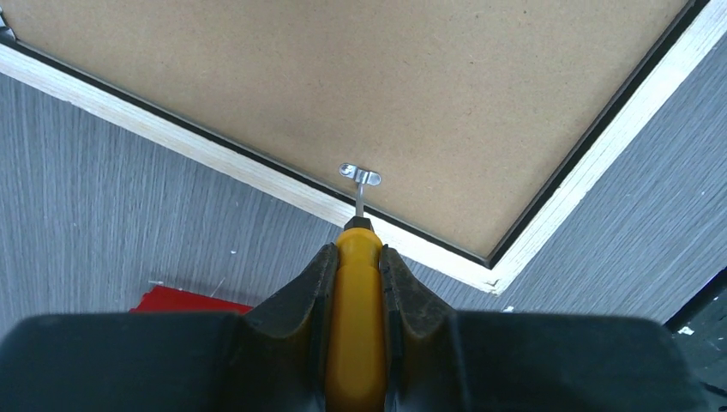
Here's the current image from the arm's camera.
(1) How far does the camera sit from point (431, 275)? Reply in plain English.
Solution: In camera coordinates, point (431, 275) has a depth of 241mm.
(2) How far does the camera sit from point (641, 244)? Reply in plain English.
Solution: In camera coordinates, point (641, 244) has a depth of 222mm.
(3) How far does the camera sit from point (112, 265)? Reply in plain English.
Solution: In camera coordinates, point (112, 265) has a depth of 257mm.
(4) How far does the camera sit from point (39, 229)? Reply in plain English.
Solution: In camera coordinates, point (39, 229) has a depth of 247mm.
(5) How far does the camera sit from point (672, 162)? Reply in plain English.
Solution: In camera coordinates, point (672, 162) has a depth of 198mm.
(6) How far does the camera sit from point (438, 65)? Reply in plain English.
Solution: In camera coordinates, point (438, 65) has a depth of 177mm.
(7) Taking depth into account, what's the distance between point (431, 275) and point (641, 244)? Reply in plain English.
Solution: Point (641, 244) lies at a distance from point (431, 275) of about 127mm.
